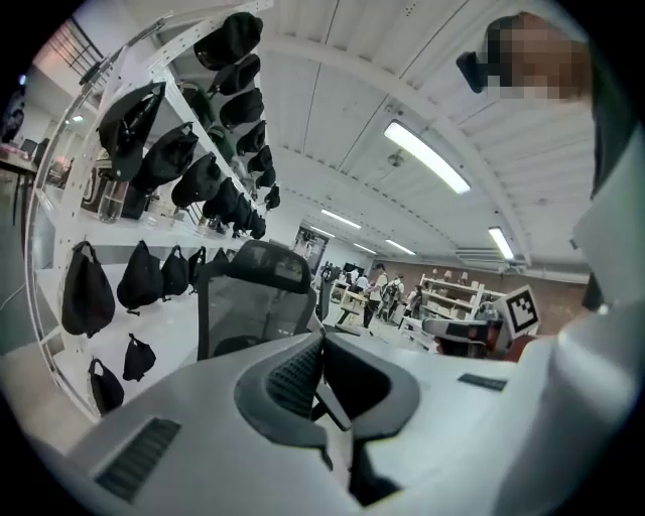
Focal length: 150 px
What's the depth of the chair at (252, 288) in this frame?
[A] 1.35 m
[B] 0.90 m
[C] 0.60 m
C
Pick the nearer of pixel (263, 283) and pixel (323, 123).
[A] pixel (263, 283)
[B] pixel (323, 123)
A
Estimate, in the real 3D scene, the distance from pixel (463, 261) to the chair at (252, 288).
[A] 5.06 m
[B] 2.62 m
A
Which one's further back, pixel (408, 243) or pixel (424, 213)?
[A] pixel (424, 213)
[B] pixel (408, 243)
B
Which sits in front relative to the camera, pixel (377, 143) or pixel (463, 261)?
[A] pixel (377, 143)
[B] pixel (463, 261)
A
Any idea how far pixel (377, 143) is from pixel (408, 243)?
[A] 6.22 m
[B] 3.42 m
B
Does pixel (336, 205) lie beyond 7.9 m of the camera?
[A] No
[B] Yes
A
